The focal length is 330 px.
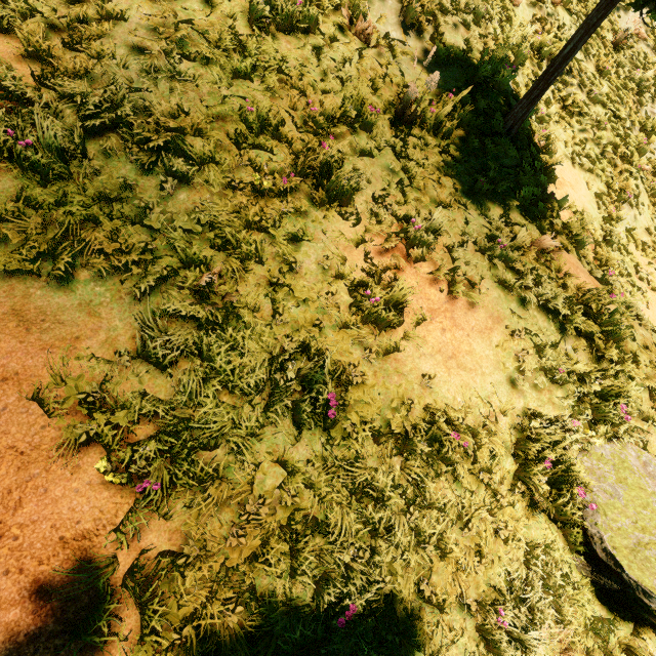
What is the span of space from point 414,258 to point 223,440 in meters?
2.59

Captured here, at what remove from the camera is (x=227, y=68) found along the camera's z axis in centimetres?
337

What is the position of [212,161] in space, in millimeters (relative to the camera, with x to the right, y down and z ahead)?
(-1051, -1517, 2988)

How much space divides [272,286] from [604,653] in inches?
173

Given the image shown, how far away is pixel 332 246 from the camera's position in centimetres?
328

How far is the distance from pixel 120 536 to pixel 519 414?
3624 millimetres

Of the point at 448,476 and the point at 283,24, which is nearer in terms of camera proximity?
the point at 448,476

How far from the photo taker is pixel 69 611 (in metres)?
1.95

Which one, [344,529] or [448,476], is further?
[448,476]

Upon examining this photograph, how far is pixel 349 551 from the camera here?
2408 mm

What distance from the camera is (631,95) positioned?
929 centimetres

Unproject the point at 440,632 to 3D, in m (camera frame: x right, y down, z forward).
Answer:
(0.89, 2.42, 2.60)

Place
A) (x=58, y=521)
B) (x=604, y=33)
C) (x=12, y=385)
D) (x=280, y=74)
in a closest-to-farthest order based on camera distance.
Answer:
(x=58, y=521)
(x=12, y=385)
(x=280, y=74)
(x=604, y=33)

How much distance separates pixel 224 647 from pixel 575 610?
3.16 m

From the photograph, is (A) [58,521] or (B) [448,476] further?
(B) [448,476]

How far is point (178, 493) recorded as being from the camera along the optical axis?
89.3 inches

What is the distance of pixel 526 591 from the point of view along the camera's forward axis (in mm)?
2844

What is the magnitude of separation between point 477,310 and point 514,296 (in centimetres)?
61

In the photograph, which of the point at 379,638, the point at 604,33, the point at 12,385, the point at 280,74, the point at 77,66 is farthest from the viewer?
the point at 604,33

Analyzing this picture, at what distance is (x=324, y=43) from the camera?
4.06 m

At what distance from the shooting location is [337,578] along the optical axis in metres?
2.38

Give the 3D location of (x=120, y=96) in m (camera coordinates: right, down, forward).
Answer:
(-1.83, -2.03, 2.89)

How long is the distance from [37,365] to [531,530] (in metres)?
4.42
